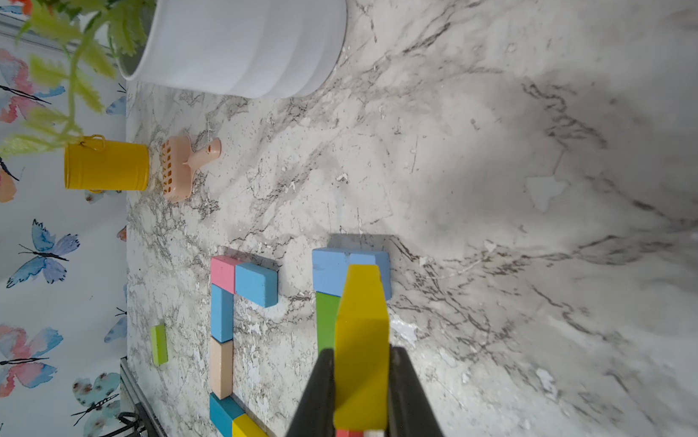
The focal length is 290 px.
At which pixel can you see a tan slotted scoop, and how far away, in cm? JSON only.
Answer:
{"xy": [179, 166], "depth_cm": 40.5}

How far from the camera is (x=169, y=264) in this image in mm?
496

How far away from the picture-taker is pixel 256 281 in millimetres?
272

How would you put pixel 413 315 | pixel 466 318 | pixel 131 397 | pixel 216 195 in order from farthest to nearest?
pixel 131 397
pixel 216 195
pixel 413 315
pixel 466 318

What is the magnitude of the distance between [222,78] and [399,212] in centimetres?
13.0

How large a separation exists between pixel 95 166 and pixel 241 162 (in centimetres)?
39.3

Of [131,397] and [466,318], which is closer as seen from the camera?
[466,318]

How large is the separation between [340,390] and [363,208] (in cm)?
12.7

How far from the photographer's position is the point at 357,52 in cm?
19.6

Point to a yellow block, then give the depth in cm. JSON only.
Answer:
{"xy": [362, 325], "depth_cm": 8.5}

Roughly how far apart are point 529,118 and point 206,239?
0.380 m

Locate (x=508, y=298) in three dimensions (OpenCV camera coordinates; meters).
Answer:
(0.077, 0.036, 0.138)

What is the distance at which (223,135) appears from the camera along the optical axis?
34.5 cm

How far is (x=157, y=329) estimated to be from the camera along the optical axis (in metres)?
0.513

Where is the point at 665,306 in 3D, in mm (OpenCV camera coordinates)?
(115, 29, 103)

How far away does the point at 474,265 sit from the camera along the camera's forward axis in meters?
0.149

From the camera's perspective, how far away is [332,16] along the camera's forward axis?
0.187 meters

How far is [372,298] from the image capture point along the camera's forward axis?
100 millimetres

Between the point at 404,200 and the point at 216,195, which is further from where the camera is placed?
the point at 216,195
